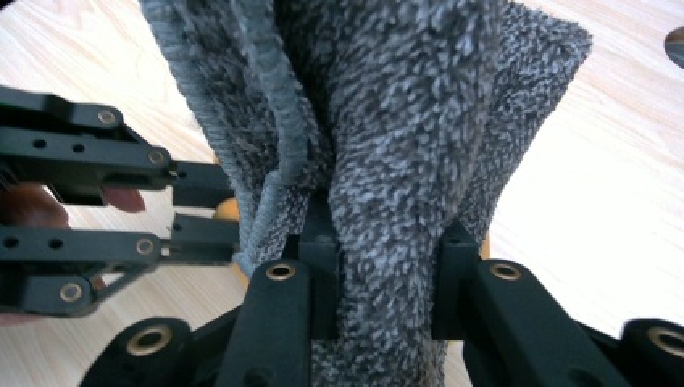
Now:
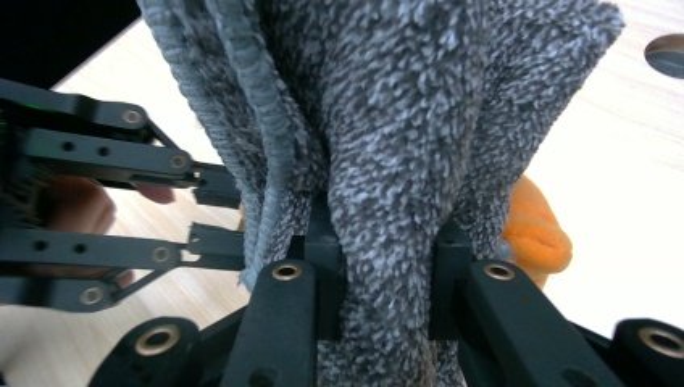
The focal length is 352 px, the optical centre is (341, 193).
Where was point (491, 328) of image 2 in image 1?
on the gripper
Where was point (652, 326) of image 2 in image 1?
on the gripper
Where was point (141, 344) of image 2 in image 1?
on the gripper
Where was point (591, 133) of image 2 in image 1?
[608, 128]
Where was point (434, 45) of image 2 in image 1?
moved
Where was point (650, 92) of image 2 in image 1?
[669, 87]
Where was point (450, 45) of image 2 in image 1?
moved
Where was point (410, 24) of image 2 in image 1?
moved
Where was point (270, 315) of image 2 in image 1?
on the gripper
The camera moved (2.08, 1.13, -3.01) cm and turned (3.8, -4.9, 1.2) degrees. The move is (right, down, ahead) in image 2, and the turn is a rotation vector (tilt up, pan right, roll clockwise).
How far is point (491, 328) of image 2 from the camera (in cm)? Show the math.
Match in image 1: it moves with the camera, so can't triangulate
Depth by eye ≈ 5.9 cm
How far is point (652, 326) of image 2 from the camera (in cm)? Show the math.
Match in image 1: it moves with the camera, so can't triangulate
Depth by eye ≈ 5.9 cm
